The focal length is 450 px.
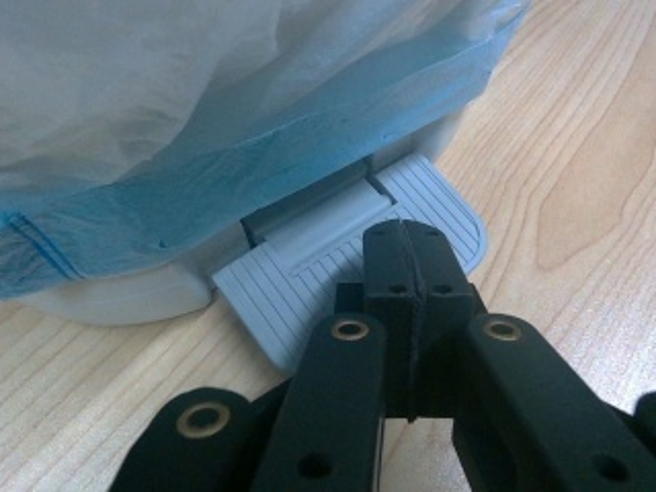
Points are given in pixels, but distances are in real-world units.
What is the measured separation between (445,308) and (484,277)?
56 mm

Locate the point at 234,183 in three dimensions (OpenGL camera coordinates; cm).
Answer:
(-1.7, 1.2, -8.3)

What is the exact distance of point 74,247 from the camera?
0.249 feet

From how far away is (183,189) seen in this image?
77 millimetres

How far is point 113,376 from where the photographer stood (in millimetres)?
117

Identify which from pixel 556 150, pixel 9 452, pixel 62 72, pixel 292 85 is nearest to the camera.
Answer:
pixel 62 72

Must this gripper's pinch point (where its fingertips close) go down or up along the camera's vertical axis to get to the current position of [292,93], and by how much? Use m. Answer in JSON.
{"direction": "up", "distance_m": 0.026}

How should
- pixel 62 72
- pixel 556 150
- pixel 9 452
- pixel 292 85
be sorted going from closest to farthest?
pixel 62 72 → pixel 292 85 → pixel 9 452 → pixel 556 150

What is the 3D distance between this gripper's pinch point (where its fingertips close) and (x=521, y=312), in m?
0.04

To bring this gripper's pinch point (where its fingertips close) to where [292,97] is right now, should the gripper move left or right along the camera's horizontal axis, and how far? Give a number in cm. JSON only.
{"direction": "left", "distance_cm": 2.3}

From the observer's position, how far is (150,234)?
0.08m

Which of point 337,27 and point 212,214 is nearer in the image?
point 337,27

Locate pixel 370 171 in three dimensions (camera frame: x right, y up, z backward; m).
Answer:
(0.011, 0.019, -0.110)

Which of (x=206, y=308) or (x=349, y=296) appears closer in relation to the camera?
(x=349, y=296)

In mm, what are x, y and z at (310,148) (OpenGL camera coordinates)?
(-3, 19, -87)

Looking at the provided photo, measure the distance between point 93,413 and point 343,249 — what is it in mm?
73

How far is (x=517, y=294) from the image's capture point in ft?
0.40

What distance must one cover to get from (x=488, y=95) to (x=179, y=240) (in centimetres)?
13.1

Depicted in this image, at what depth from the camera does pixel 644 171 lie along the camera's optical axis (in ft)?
0.47

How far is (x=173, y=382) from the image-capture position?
115mm

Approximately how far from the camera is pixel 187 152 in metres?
0.07

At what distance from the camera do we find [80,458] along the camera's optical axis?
0.11 metres

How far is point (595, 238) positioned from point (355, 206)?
0.08 metres

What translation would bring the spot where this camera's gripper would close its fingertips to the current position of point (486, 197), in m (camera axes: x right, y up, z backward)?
(0.033, 0.018, -0.029)

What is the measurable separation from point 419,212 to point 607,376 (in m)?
0.06

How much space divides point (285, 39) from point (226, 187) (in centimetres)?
3.0

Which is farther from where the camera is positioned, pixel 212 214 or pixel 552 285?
pixel 552 285
